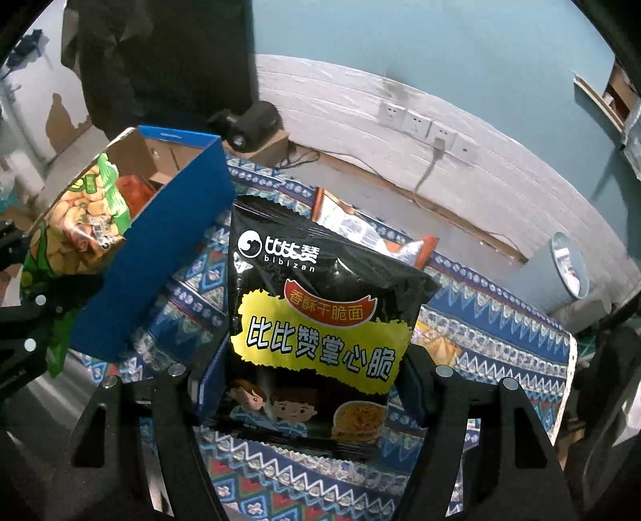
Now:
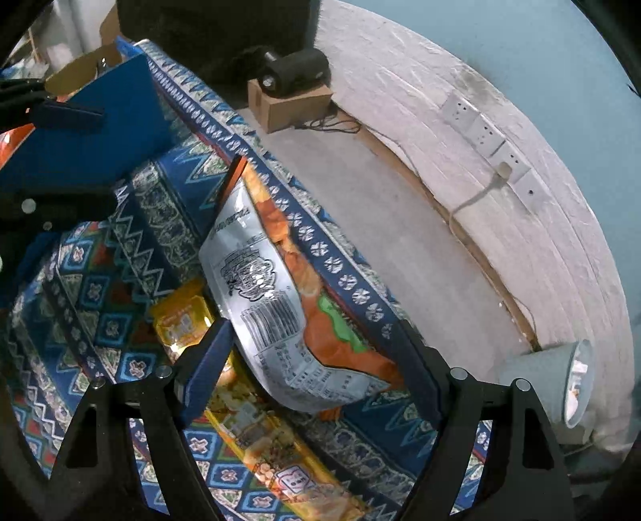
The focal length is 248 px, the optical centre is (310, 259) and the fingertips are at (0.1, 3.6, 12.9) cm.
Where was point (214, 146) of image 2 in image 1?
[279, 190]
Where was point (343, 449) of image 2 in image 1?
[435, 324]
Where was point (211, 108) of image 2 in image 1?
[252, 169]
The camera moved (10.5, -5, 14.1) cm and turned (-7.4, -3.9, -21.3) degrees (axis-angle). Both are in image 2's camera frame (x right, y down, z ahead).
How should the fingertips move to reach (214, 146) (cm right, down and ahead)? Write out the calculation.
In image 1: (279, 190)
Lens distortion: too large to triangulate
Depth by eye ≈ 18.4 cm
Right of the camera ≈ -8.1 cm
Down from the camera ≈ -9.7 cm
Offset = (right, down, depth) - fingertips = (-8.1, -9.7, 18.4) - (0.1, 3.6, 12.9) = (-8.2, -13.3, 5.5) cm
Would closing now pinch that exact spot? no
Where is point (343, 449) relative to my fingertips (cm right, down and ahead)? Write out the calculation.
In image 1: (435, 324)
Lens distortion: too large to triangulate
Depth by eye ≈ 14.1 cm
Right of the camera ≈ 2.4 cm
Down from the camera ≈ 13.9 cm
Offset = (right, down, depth) - fingertips = (2.4, 13.9, 14.1) - (0.1, 3.6, 12.9) = (2.3, 10.3, 1.2) cm
Would closing now pinch that exact spot? no
